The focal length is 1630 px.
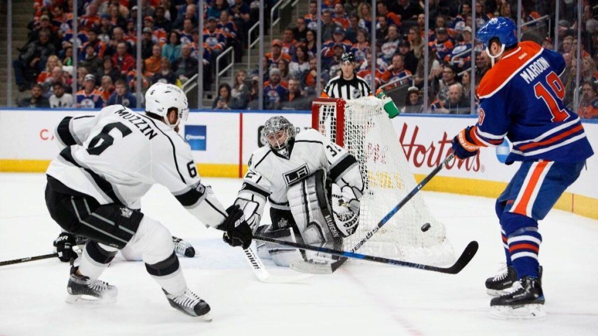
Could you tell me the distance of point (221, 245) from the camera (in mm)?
9822

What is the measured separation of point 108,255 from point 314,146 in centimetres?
227

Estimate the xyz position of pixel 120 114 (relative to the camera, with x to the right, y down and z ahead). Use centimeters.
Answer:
(-70, -21, 644)

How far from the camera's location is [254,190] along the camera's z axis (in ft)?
28.9

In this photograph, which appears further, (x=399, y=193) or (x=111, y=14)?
(x=111, y=14)

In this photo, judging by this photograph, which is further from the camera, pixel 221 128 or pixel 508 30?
pixel 221 128

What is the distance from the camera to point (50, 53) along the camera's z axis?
60.3ft

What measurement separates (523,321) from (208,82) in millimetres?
11308

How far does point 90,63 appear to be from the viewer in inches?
712

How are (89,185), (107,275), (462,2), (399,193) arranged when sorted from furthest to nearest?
(462,2), (399,193), (107,275), (89,185)

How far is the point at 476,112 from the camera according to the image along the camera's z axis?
1517 cm

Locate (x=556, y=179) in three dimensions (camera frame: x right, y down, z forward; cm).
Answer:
(106, 5, 669)

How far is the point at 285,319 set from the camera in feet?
21.7

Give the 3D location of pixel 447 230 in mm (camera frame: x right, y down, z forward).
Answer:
(1009, 422, 11104)

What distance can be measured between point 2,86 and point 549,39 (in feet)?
21.7

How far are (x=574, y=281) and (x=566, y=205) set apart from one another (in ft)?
15.3

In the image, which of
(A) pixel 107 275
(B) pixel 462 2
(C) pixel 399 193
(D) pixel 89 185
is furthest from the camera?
(B) pixel 462 2

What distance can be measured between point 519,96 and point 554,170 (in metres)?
0.34

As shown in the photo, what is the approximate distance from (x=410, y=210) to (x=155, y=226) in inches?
133

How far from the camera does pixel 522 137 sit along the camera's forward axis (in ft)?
22.2

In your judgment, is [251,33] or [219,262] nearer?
[219,262]

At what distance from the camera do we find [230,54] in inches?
696

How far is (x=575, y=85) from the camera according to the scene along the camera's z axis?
42.5 feet
